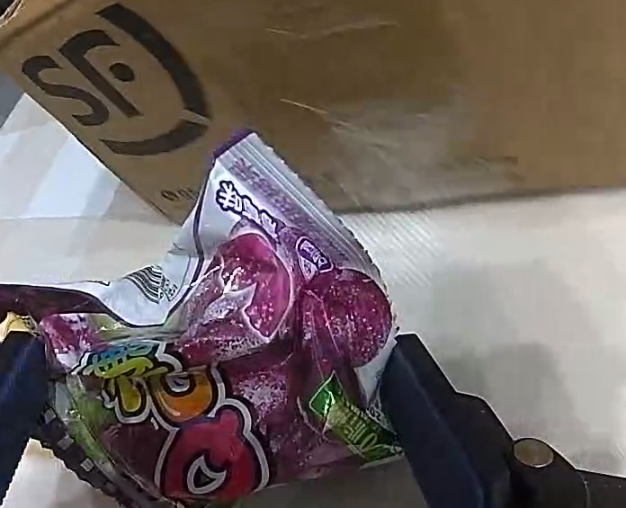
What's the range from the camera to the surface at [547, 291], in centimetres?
12.6 centimetres
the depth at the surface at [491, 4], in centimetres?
8.1 centimetres
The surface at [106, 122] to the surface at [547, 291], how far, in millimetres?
120 millimetres
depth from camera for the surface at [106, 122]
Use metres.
0.134 metres
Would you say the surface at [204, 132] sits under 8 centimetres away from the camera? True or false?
false
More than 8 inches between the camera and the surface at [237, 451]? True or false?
false
